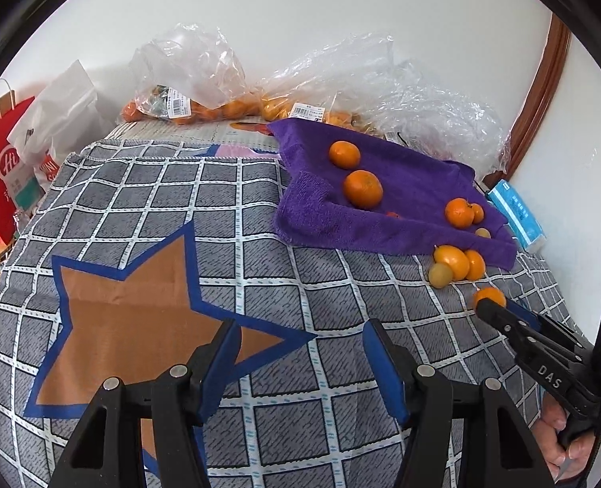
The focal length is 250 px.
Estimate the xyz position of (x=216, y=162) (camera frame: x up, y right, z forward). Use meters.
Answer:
(0.092, -0.093, 0.251)

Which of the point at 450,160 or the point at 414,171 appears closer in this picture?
the point at 414,171

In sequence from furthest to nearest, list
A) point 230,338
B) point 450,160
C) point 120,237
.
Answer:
point 450,160 > point 120,237 > point 230,338

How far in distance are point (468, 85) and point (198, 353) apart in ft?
2.348

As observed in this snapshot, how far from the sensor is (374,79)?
0.370 metres

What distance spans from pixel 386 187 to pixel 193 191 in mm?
231

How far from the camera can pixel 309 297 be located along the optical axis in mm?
163

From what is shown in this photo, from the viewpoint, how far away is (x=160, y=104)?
269 millimetres

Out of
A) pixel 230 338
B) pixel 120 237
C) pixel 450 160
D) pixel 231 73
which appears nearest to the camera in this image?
pixel 230 338

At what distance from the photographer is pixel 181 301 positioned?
0.443 ft

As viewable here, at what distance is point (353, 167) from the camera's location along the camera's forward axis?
299 mm

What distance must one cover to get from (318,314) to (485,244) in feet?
0.756

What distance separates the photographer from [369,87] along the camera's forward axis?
37.8 centimetres

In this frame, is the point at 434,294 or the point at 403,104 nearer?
the point at 434,294

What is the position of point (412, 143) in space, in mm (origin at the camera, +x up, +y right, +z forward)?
(188, 203, 389)

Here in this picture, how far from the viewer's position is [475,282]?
0.228 meters

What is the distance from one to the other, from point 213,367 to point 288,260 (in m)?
0.111

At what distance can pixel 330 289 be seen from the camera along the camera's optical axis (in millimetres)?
173

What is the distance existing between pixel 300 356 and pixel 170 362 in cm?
7.4

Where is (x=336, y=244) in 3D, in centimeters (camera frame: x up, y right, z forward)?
(-0.1, 3.0, 20.0)

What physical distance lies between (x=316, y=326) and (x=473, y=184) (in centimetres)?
50.8

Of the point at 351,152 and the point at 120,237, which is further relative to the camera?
the point at 351,152

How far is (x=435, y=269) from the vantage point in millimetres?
202
